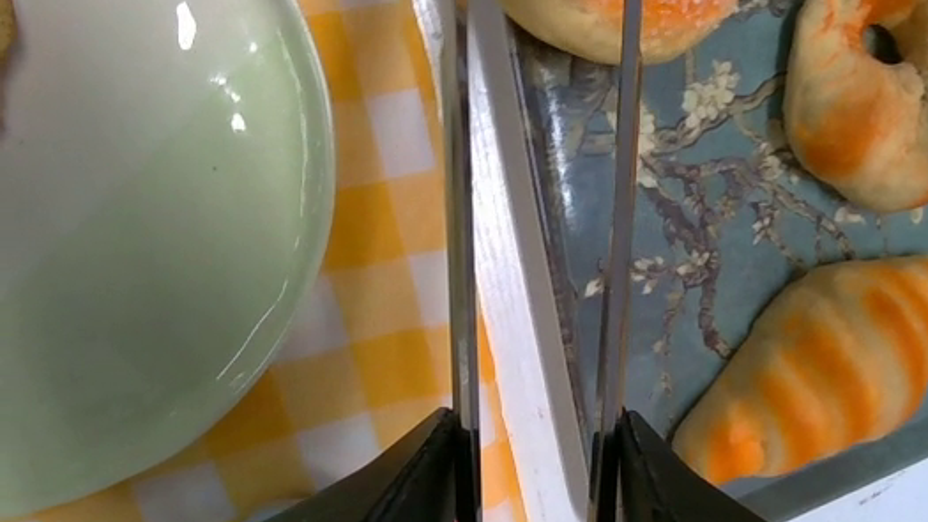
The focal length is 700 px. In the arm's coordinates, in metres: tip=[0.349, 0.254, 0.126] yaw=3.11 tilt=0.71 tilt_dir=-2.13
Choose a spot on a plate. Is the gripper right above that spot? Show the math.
Plate: pixel (167, 140)
Going straight down, the gripper lands at: (432, 317)
Error right in the picture ≈ -0.073 m
Error up in the picture ≈ 0.058 m
Picture right, in the arm's axes = (cos(yaw), sin(yaw)) = (cos(3.11), sin(3.11)) = (-1.000, 0.032)
Picture up, in the arm's axes = (-sin(yaw), cos(yaw)) = (-0.032, -1.000)
Move = error right × picture right + error up × picture up = -0.073 × (-1.000, 0.032) + 0.058 × (-0.032, -1.000) = (0.071, -0.060) m
Target = tip + move = (0.349, 0.254) + (0.071, -0.060) = (0.420, 0.194) m
Length of the move = √(0.071² + (-0.060)²) = 0.093 m
Lined up (within 0.02 m)? 0.093 ≥ 0.02, so no
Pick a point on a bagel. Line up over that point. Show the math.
Bagel: pixel (912, 131)
Going straight down, the gripper lands at: (432, 317)
Error right in the picture ≈ 0.173 m
Error up in the picture ≈ 0.063 m
Picture right, in the arm's axes = (cos(yaw), sin(yaw)) = (cos(3.11), sin(3.11)) = (-1.000, 0.032)
Picture up, in the arm's axes = (-sin(yaw), cos(yaw)) = (-0.032, -1.000)
Move = error right × picture right + error up × picture up = 0.173 × (-1.000, 0.032) + 0.063 × (-0.032, -1.000) = (-0.175, -0.057) m
Target = tip + move = (0.349, 0.254) + (-0.175, -0.057) = (0.174, 0.197) m
Length of the move = √((-0.175)² + (-0.057)²) = 0.184 m
Lined up before the move (within 0.02 m)? 0.184 ≥ 0.02, so no
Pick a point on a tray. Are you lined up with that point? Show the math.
Tray: pixel (732, 220)
Going straight down, the gripper lands at: (432, 317)
Error right in the picture ≈ 0.122 m
Error up in the picture ≈ 0.029 m
Picture right, in the arm's axes = (cos(yaw), sin(yaw)) = (cos(3.11), sin(3.11)) = (-1.000, 0.032)
Picture up, in the arm's axes = (-sin(yaw), cos(yaw)) = (-0.032, -1.000)
Move = error right × picture right + error up × picture up = 0.122 × (-1.000, 0.032) + 0.029 × (-0.032, -1.000) = (-0.123, -0.025) m
Target = tip + move = (0.349, 0.254) + (-0.123, -0.025) = (0.226, 0.229) m
Length of the move = √((-0.123)² + (-0.025)²) = 0.126 m
Lined up (within 0.02 m)? 0.126 ≥ 0.02, so no
